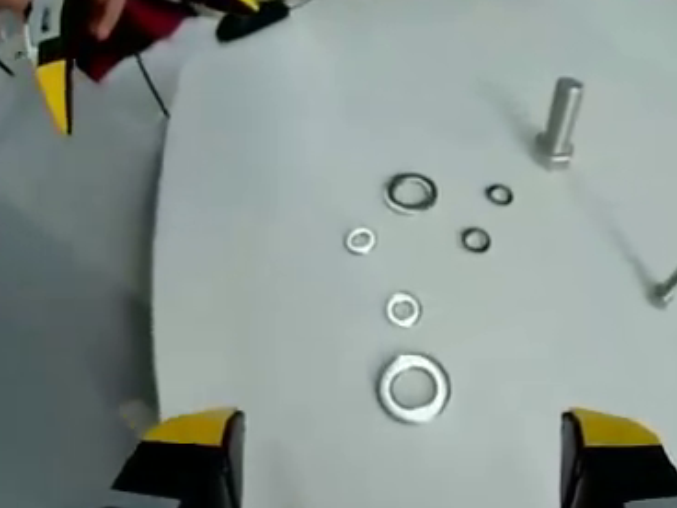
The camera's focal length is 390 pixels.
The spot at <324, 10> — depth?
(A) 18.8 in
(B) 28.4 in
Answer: A
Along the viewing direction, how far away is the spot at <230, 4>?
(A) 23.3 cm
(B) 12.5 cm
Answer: A
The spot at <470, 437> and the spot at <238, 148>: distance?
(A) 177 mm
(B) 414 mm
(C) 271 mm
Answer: C
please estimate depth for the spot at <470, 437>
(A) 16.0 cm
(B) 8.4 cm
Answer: A
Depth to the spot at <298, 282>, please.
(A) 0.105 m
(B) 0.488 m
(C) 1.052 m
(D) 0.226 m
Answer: D
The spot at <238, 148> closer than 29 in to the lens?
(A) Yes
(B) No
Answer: A
